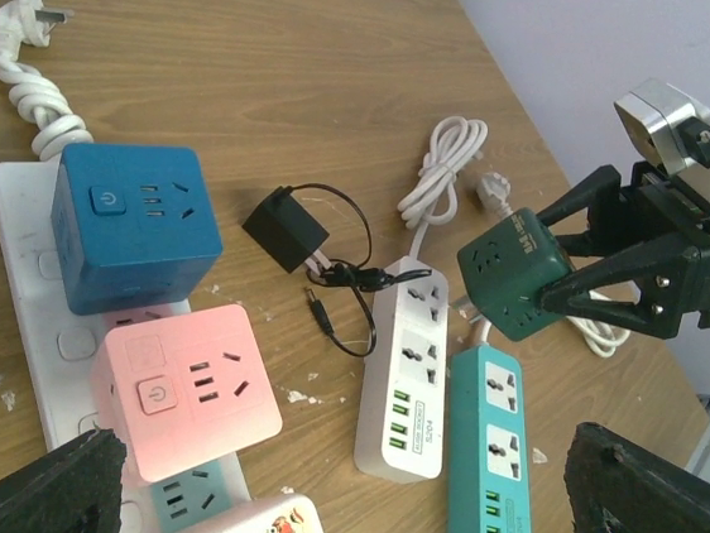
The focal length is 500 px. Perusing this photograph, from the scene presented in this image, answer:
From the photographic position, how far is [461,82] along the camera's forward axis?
627 mm

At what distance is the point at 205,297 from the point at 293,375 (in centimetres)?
7.6

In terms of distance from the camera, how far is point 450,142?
50.3 centimetres

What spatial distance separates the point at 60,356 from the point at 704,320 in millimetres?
343

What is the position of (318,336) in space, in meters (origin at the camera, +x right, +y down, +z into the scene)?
(-0.025, 0.049, 0.344)

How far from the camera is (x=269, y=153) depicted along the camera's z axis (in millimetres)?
391

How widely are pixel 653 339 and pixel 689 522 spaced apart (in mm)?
655

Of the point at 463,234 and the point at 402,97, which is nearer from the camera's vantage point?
the point at 463,234

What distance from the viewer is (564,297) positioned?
11.32 inches

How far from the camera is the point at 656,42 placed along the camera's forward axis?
628 millimetres

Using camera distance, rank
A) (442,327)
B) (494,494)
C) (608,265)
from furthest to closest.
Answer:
(442,327)
(494,494)
(608,265)

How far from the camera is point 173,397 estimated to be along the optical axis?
18.5cm

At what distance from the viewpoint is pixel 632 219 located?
0.33 metres

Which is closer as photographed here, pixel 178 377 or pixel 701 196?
pixel 178 377

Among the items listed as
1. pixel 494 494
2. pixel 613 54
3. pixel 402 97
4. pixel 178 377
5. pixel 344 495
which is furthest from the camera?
pixel 613 54

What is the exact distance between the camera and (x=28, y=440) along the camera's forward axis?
22.5 cm

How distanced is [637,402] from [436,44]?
48.2 cm

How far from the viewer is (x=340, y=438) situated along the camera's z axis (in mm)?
319

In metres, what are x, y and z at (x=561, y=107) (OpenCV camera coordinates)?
(0.296, -0.227, 0.721)

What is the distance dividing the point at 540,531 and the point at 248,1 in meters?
0.52

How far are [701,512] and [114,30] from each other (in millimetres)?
420

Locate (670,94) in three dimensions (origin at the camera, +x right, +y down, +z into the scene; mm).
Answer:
(164, -89, 262)

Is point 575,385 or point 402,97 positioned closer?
point 575,385
